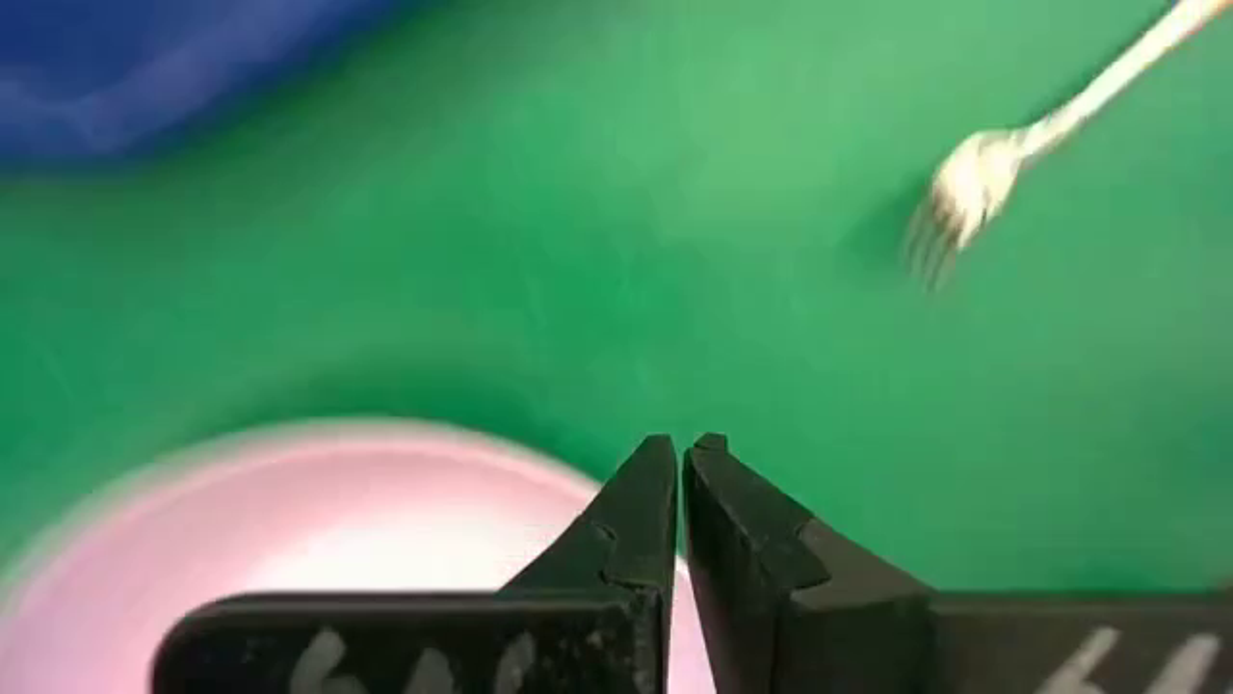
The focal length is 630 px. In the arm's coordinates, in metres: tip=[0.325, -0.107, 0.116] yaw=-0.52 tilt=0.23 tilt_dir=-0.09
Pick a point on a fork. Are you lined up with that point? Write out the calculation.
Fork: at (977, 172)
Going straight down, the gripper lands at: (582, 323)
Error right in the image ≈ 0.143 m
Error up in the image ≈ 0.053 m
Image right, in the arm's axes = (cos(yaw), sin(yaw)) = (cos(-0.52), sin(-0.52)) = (0.868, -0.497)
Image up, in the arm's axes = (-sin(yaw), cos(yaw)) = (0.497, 0.868)
Move = error right * image right + error up * image up = 0.143 * (0.868, -0.497) + 0.053 * (0.497, 0.868) = (0.150, -0.025) m
Target = tip + move = (0.325, -0.107) + (0.150, -0.025) = (0.475, -0.132) m
Distance to move = sqrt(0.150^2 + (-0.025)^2) = 0.152 m
Lined up (within 0.02 m)? 0.152 >= 0.02, so no
